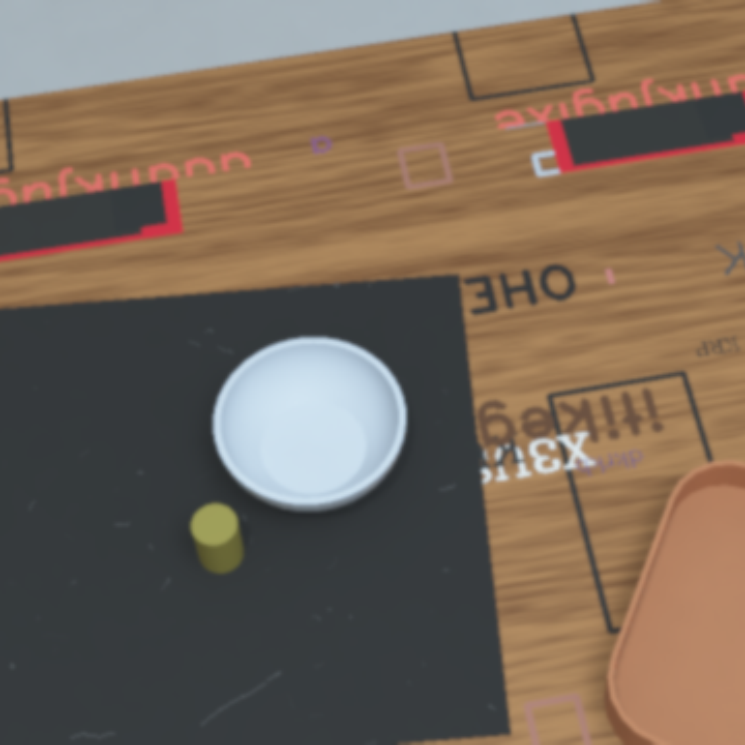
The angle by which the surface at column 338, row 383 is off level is 46 degrees.
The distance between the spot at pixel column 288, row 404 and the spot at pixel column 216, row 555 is 10 centimetres.
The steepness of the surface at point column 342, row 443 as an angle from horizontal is 0 degrees.
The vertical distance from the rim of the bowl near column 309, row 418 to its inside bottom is 3 centimetres.
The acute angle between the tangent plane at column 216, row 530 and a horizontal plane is 1 degree.
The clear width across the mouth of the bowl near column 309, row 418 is 9 centimetres.
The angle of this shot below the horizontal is 58 degrees.
